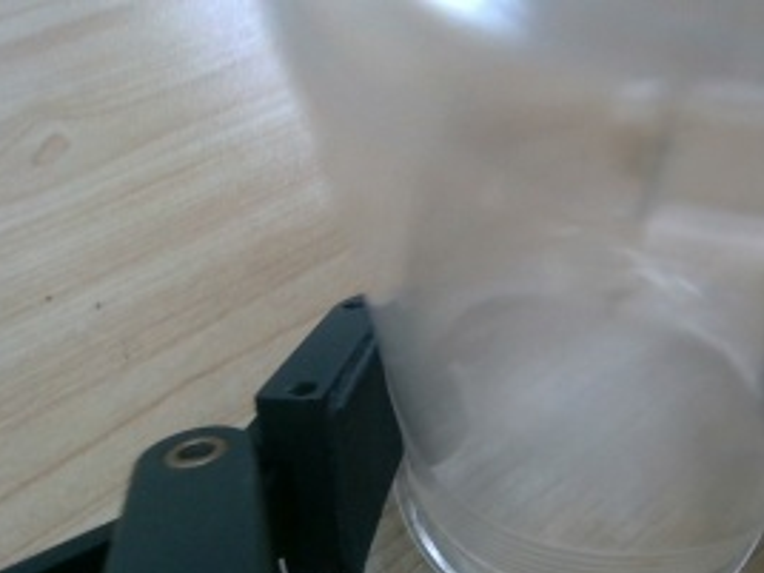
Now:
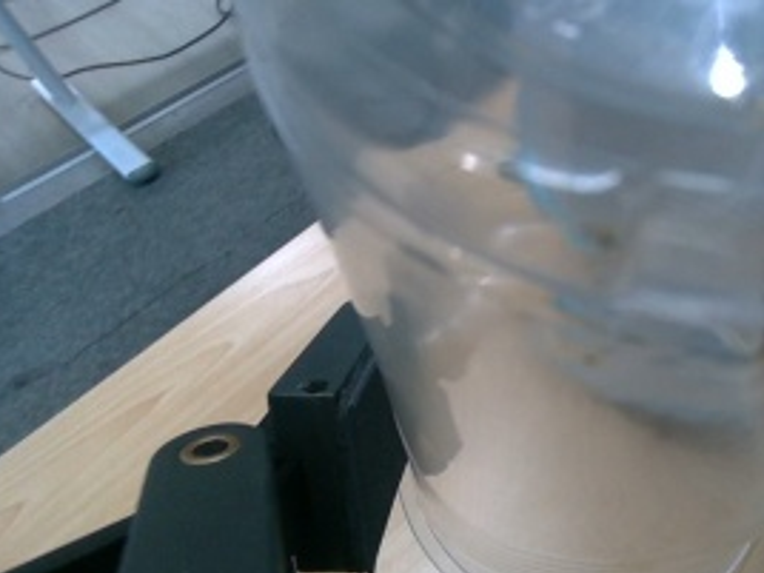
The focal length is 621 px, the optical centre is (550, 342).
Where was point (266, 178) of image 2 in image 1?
out of view
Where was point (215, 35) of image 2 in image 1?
out of view
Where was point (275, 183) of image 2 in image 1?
out of view
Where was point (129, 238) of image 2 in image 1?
out of view
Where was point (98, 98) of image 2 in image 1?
out of view
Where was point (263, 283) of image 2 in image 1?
out of view
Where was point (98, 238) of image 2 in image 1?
out of view
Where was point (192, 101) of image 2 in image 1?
out of view
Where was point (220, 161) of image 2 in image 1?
out of view
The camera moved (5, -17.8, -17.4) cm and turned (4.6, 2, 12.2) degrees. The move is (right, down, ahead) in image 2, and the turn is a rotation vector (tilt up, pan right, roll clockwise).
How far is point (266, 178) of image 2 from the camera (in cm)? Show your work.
Match in image 1: out of view, so can't triangulate
Depth by eye ≈ 139.3 cm
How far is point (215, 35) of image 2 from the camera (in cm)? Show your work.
Match in image 1: out of view, so can't triangulate
Depth by eye ≈ 169.2 cm
